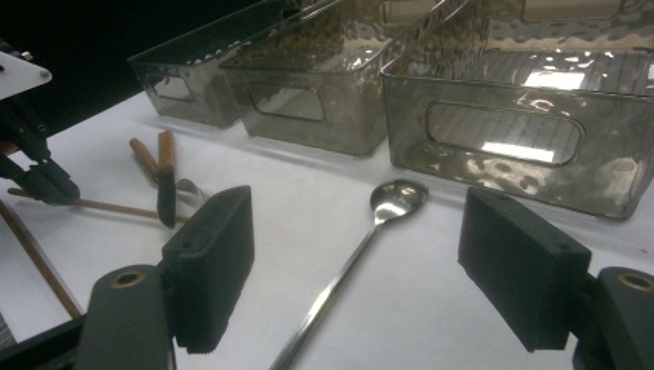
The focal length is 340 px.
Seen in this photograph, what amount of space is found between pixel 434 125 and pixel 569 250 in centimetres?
17.2

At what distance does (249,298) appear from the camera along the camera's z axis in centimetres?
20.0

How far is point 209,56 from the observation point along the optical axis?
1.643ft

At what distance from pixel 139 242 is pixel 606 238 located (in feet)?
1.015

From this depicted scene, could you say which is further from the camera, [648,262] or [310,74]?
[310,74]

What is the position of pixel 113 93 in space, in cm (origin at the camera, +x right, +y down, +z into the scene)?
(-35.3, -15.2, 55.1)

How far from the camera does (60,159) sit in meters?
0.403

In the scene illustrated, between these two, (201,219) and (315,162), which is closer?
(201,219)

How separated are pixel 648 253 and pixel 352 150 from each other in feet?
0.637

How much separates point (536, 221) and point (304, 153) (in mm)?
244

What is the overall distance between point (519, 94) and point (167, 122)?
15.82 inches

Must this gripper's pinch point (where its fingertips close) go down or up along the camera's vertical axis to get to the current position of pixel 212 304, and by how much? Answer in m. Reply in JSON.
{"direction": "down", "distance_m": 0.017}

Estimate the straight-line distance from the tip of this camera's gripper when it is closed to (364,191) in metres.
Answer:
0.144

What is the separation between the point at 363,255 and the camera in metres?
0.209

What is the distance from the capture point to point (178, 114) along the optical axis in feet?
1.392

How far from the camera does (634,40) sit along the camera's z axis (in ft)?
1.095

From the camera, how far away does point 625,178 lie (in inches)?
6.89

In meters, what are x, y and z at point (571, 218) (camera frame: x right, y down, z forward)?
(0.146, 0.020, 0.198)

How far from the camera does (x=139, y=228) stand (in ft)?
0.891

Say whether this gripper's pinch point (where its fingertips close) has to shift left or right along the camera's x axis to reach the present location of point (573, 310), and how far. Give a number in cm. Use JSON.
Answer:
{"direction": "right", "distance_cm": 4.2}

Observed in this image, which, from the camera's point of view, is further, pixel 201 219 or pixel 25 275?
pixel 25 275

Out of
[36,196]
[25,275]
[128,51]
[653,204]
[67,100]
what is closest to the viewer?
[653,204]

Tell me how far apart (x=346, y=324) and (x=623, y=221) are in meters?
0.168

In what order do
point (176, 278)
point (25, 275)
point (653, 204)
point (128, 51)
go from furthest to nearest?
point (128, 51) > point (25, 275) > point (653, 204) > point (176, 278)

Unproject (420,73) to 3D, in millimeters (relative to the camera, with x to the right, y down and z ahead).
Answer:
(75, -90, 269)

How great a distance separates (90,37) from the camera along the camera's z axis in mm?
513

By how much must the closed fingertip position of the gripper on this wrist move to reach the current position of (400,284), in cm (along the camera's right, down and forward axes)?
(3.3, 4.9, 7.6)
